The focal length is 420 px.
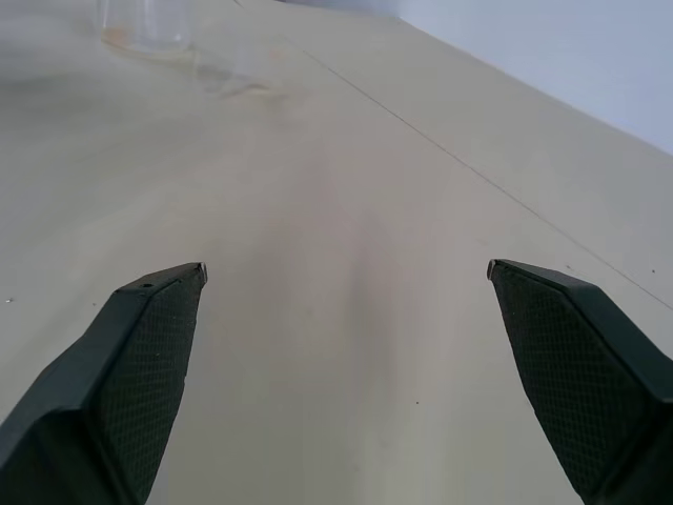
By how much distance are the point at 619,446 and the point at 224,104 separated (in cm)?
34.8

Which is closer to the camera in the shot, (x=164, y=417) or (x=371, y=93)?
(x=164, y=417)

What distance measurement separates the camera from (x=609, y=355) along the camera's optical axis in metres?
0.062

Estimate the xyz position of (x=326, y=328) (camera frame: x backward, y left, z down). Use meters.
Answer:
(-0.192, 0.002, 0.035)

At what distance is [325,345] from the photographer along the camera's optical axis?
18.4cm

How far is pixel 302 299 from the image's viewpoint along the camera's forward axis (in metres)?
0.203

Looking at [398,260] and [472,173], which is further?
[472,173]

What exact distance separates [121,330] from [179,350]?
2.0 cm

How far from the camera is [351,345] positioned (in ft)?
0.613

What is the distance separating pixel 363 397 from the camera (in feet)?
0.553

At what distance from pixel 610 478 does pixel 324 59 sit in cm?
52.2

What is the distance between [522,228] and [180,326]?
29.3 centimetres

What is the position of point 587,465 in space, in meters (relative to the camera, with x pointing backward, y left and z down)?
(-0.067, -0.042, 0.035)

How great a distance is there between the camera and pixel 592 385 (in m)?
0.065

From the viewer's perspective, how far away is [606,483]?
0.208 feet

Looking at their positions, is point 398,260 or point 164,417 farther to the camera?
point 398,260

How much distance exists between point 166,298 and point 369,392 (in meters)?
0.114

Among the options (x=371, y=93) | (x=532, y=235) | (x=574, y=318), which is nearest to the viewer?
(x=574, y=318)

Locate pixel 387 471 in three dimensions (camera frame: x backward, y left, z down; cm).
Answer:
(-14.7, -2.0, 7.8)

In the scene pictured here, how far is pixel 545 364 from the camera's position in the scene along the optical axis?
7.8cm

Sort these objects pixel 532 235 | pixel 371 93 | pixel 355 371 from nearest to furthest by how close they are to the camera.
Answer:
pixel 355 371
pixel 532 235
pixel 371 93

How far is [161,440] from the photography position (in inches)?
2.91
